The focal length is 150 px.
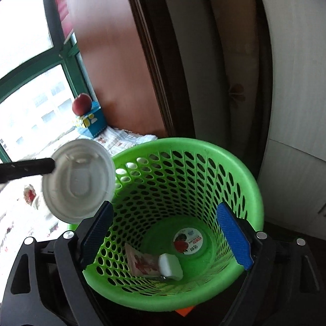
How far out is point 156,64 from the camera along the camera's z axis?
0.843 feet

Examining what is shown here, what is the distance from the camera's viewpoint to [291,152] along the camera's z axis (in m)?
0.36

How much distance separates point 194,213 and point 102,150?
306 mm

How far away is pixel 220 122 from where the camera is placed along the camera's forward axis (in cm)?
57.4

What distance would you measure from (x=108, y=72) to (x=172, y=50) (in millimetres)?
184

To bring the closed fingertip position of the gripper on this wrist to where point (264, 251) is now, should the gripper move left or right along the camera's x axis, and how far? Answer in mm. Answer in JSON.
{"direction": "right", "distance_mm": 48}

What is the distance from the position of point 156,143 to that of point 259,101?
0.44m

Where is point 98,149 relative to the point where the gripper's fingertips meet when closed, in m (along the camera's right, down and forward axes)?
(-0.074, -0.051, 0.032)

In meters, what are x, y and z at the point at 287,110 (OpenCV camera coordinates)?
(0.337, -0.142, 0.299)

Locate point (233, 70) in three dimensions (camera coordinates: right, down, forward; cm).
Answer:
(23.7, -31.3, 41.2)

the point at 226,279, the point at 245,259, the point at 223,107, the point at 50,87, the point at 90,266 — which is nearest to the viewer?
the point at 245,259

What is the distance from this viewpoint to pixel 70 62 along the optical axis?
2.128ft

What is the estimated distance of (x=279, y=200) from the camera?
0.50 meters

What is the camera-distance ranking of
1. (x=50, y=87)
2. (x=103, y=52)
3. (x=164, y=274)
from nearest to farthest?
1. (x=164, y=274)
2. (x=103, y=52)
3. (x=50, y=87)

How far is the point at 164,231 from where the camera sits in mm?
381

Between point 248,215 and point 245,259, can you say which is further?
point 248,215

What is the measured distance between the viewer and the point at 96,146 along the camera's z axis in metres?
0.16

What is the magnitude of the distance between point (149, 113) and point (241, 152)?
480mm

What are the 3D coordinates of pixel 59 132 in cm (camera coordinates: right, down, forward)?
(-58.8, -17.3, 72.3)

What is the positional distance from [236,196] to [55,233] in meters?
0.35

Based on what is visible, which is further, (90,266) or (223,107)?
(223,107)

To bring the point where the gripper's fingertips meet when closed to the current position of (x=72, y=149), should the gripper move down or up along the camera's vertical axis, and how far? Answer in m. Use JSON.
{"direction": "up", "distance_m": 0.052}

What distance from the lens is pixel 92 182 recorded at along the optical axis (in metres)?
0.16

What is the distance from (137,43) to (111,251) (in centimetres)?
39.1

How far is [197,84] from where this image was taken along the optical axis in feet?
1.26

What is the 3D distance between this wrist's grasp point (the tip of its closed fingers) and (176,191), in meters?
0.23
